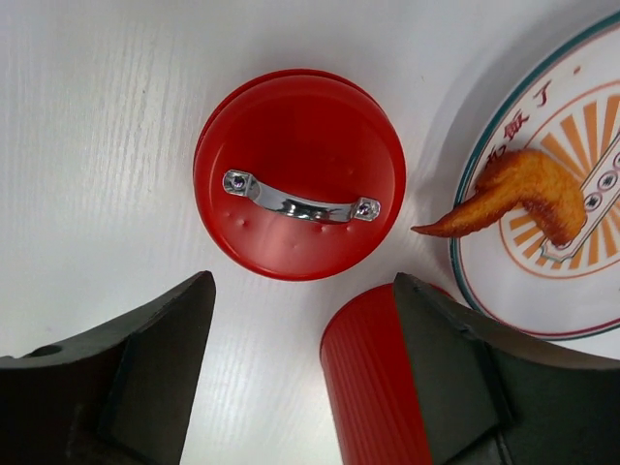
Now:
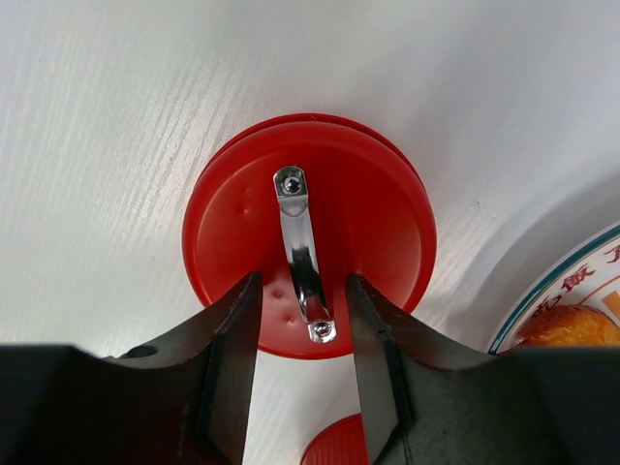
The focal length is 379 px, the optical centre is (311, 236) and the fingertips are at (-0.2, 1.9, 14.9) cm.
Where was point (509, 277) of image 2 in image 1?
[463, 135]
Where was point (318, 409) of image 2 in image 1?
[325, 298]
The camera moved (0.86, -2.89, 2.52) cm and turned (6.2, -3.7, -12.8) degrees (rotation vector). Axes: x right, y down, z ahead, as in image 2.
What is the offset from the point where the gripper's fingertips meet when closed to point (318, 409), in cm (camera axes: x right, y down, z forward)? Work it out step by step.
In image 1: (325, 298)
Lens distortion: small
Without the rotation = (325, 298) rotated by (-6.2, 3.7, 12.8) degrees = (331, 345)
Parallax in y = 345 - 409 = -64 px
Pixels from centre = 345 - 236 = 109 px
Depth = (focal length * move down - pixels from centre * move ahead) / parallax = (379 * (-2.89) - 109 * 2.52) / (-64) = (-1095.31 - 274.68) / (-64) = -1369.99 / (-64) = 21.4 cm
Right of the camera = (x - centre x) * depth / focal length = (318 - 311) * 21.4 / 379 = 0.4 cm
Down from the camera = (y - centre y) * depth / focal length = (409 - 236) * 21.4 / 379 = 9.8 cm
Offset = (right, down, depth) - fingertips = (0.4, 9.8, 21.4) - (-0.2, 1.9, 14.9) = (0.6, 7.9, 6.5) cm
Would closing now pinch that exact spot? no
